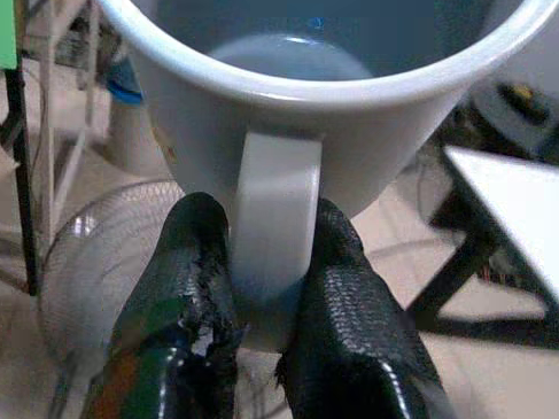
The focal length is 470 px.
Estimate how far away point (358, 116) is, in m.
0.067
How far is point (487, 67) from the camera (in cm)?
6.7
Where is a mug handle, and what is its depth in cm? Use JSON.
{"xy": [276, 202], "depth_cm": 6.8}
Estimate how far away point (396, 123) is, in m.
0.071
